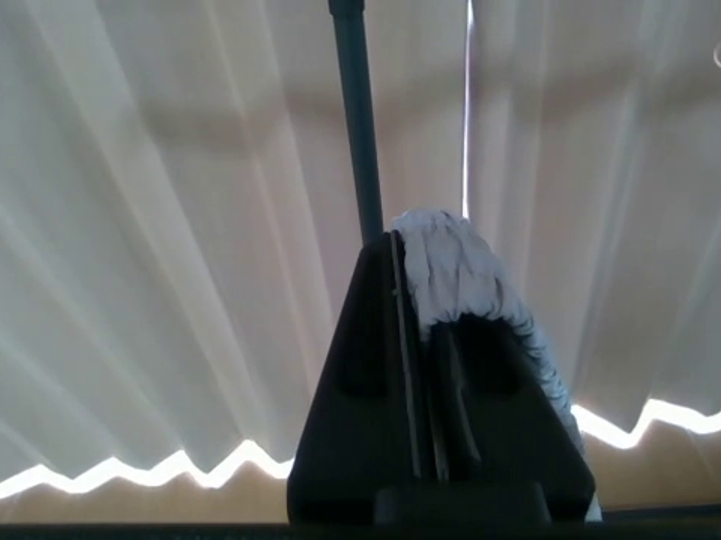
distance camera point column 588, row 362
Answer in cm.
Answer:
96.1 centimeters
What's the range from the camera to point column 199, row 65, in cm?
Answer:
57.6 centimeters
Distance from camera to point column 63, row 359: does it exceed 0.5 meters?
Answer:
yes
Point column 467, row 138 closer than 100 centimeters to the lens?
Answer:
yes
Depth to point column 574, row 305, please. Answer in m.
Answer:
0.834 meters
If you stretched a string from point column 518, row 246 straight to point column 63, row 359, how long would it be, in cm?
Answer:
82.1 centimeters
